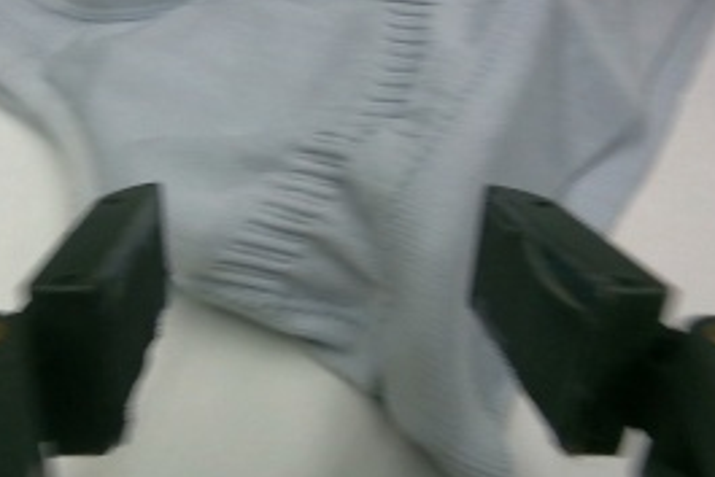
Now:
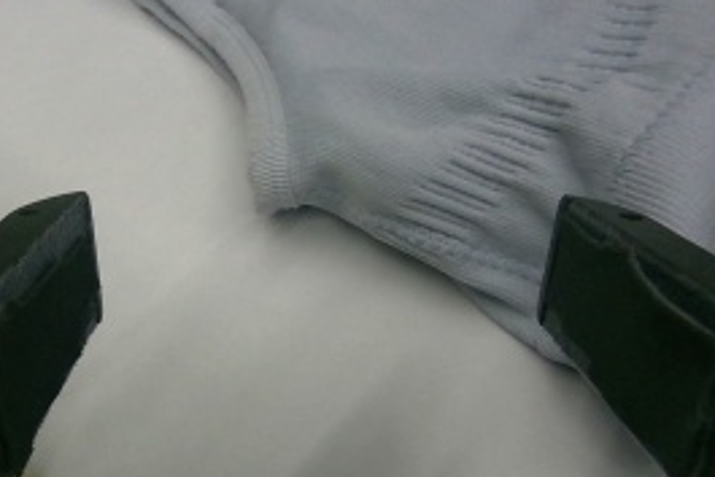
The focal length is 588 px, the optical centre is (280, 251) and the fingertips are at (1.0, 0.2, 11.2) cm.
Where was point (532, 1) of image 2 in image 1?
[322, 55]
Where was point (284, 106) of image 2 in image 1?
[100, 182]
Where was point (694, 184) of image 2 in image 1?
[445, 223]
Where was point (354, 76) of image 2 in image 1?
[163, 146]
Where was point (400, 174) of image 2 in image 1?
[206, 239]
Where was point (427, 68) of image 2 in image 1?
[232, 130]
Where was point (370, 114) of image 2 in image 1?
[179, 182]
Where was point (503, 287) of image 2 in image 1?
[317, 330]
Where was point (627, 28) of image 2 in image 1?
[398, 75]
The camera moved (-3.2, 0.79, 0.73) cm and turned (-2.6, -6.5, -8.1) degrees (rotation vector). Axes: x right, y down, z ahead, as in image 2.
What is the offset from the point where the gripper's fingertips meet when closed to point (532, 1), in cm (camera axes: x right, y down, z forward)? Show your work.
In image 1: (322, 55)
Lens distortion: small
Corrected for the turn = (322, 55) rotated by (2.6, 6.5, 8.1) degrees = (421, 34)
Parallax in x = 421 - 532 = -111 px
Pixels from centre = 421 - 280 = 141 px
Depth = (focal length × move right - pixels from centre × move ahead) / parallax = (588 × (-3.2) - 141 × 0.73) / (-111) = (-1881.6 - 102.93) / (-111) = -1984.53 / (-111) = 17.9 cm
Right of the camera ≈ 7.7 cm
Down from the camera ≈ -7.7 cm
Offset = (right, down, depth) - fingertips = (7.7, -7.7, 17.9) - (1.0, 0.2, 11.2) = (6.7, -7.9, 6.7) cm
Would the fingertips close on that exact spot? no
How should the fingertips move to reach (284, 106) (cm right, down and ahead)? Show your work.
In image 1: (100, 182)
Lens distortion: small
Corrected for the turn = (100, 182) rotated by (2.6, 6.5, 8.1) degrees = (183, 137)
Parallax in x = 183 - 284 = -101 px
Pixels from centre = 183 - 280 = -97 px
Depth = (focal length × move right - pixels from centre × move ahead) / parallax = (588 × (-3.2) - (-97) × 0.73) / (-101) = (-1881.6 - (-70.81)) / (-101) = -1810.79 / (-101) = 17.9 cm
Right of the camera = (x - centre x) × depth / focal length = (284 - 280) × 17.9 / 588 = 0.1 cm
Down from the camera = (y - centre y) × depth / focal length = (106 - 251) × 17.9 / 588 = -4.4 cm
Offset = (right, down, depth) - fingertips = (0.1, -4.4, 17.9) - (1.0, 0.2, 11.2) = (-0.9, -4.6, 6.7) cm
Would the fingertips close on that exact spot? no
